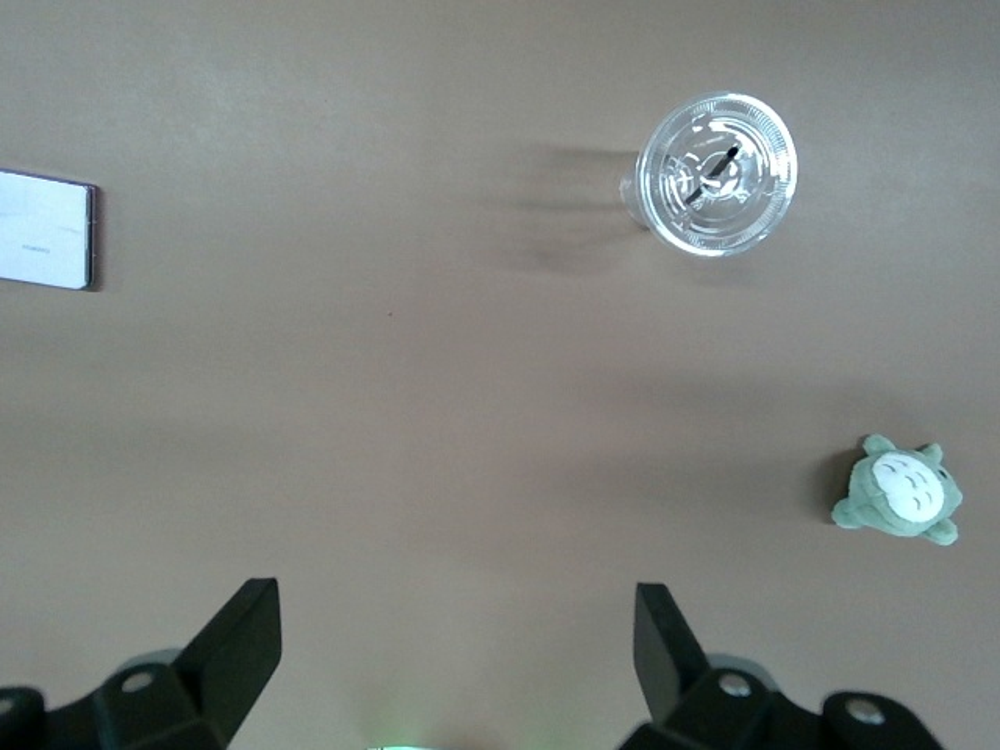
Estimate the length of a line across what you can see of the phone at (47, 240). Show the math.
True span ≈ 8.6 cm
Edge pixels: (46, 284), (49, 176)
Span in pixels = √((49 − 46)² + (284 − 176)²) = 108 px
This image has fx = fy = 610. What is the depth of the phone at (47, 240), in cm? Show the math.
Depth = focal length × true span / span in pixels = 610 × 8.6 / 108 = 48.6 cm
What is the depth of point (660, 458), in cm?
57.1
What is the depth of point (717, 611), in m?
0.615
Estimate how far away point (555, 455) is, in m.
0.566
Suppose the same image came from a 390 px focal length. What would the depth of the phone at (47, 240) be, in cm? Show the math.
Depth = focal length × true span / span in pixels = 390 × 8.6 / 108 = 31.1 cm
